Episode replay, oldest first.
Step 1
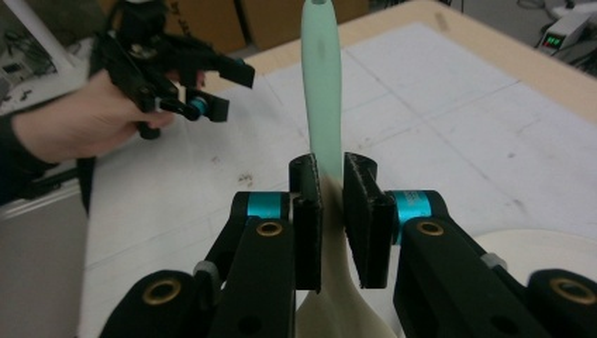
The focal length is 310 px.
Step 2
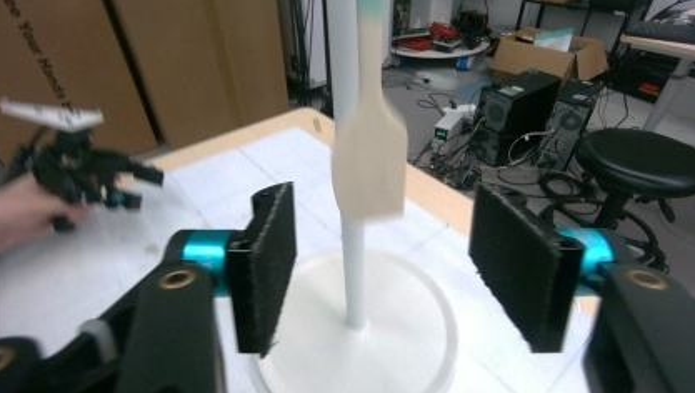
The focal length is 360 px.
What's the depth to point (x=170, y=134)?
Roughly 1.816 m
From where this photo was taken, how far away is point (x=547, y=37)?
Roughly 2.434 m
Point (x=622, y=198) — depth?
Roughly 1.112 m
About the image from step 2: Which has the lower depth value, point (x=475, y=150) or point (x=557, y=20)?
Point (x=475, y=150)
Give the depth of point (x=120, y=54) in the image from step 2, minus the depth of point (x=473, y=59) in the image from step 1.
1.220 m
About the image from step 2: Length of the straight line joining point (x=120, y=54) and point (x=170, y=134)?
Roughly 0.406 m
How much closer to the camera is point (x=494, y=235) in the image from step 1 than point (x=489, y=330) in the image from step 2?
0.144 m
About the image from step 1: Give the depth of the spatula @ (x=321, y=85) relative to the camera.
Roughly 0.119 m
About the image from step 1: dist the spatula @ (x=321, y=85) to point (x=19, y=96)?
Roughly 2.147 m
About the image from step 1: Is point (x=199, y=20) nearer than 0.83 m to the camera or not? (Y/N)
N
